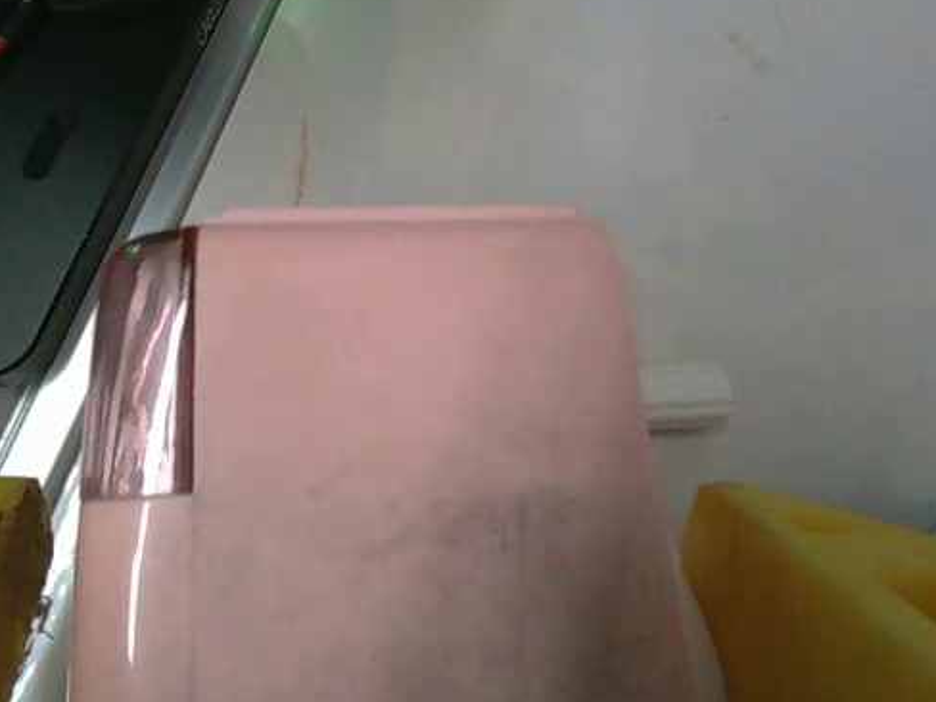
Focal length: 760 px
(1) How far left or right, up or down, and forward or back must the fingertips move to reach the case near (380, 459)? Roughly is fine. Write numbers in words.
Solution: Right: one millimetre, up: sixteen millimetres, back: seven millimetres.
